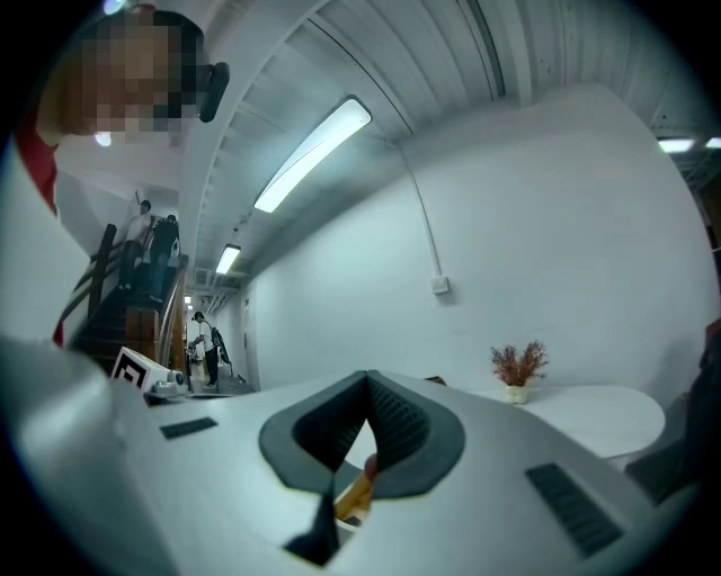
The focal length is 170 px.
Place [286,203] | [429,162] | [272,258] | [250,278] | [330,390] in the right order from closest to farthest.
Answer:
[330,390]
[429,162]
[286,203]
[272,258]
[250,278]

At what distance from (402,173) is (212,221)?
97.95 inches

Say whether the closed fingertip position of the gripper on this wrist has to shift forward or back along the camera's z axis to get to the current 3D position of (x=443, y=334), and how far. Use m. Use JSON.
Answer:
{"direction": "forward", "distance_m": 0.765}

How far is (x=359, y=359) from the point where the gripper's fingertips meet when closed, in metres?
1.215

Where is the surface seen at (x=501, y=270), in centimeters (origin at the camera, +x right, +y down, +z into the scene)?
(69.1, -7.4, 71.4)

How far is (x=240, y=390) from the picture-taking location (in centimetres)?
265.6

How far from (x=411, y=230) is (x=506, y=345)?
2.840 ft

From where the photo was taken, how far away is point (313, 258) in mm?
1729

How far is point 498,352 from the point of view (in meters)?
0.606

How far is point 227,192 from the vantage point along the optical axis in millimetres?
1436

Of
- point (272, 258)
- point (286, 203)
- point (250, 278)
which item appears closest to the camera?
point (286, 203)

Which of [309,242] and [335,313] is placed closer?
[335,313]

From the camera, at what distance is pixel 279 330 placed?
2074 mm

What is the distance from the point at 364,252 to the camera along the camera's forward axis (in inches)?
51.16

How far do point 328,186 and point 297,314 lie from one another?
57.95 inches

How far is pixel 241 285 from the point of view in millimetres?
3641

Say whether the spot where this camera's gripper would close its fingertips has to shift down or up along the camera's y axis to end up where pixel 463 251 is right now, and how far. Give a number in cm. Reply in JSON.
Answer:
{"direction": "up", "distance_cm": 24.0}

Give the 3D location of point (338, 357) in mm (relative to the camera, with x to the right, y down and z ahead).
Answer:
(-218, 607, 1350)

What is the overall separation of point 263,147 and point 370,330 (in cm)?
175.6

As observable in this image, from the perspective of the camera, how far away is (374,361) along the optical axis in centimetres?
113.0

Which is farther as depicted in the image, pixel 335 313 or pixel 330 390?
pixel 335 313

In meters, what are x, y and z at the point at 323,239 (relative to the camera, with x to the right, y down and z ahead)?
(-0.413, -0.471, 1.661)

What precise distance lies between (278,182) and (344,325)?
1.252 metres

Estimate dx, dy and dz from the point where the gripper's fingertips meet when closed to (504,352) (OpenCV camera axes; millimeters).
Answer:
(617, 242, 480)

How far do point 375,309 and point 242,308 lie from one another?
3.664 m

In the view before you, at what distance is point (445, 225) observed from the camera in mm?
924

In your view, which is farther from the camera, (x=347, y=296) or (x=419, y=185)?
(x=347, y=296)
